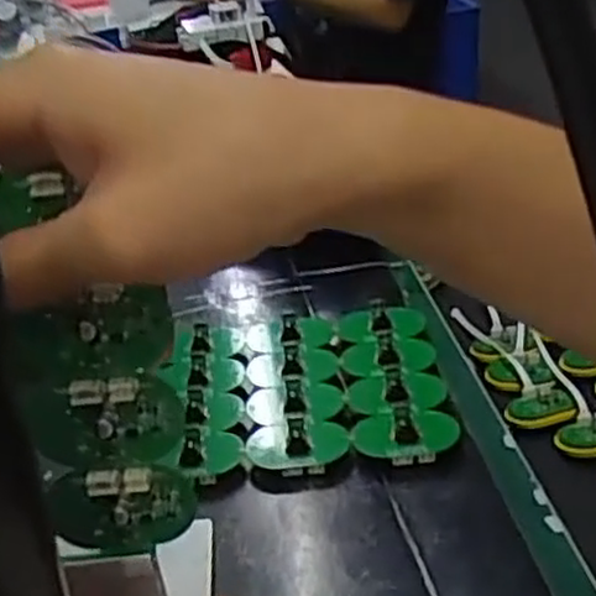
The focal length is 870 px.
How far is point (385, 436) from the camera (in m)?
0.431
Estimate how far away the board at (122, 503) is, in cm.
30.4
